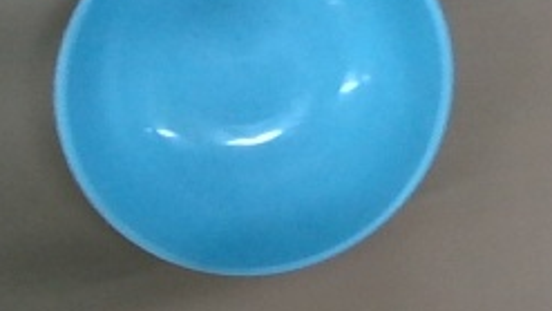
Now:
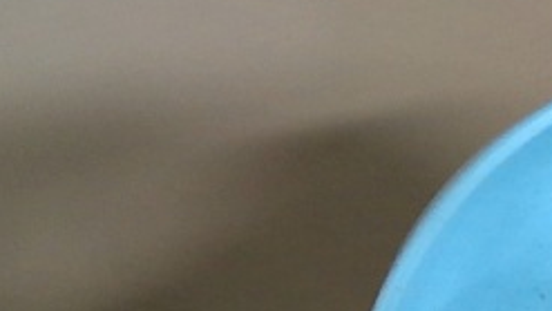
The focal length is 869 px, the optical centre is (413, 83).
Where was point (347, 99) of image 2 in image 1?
out of view
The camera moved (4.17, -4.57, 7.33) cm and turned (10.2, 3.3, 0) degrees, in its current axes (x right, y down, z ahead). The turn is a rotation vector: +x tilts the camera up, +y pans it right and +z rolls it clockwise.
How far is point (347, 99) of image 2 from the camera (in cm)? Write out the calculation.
Match in image 1: out of view, so can't triangulate
Estimated depth ≈ 30.0 cm
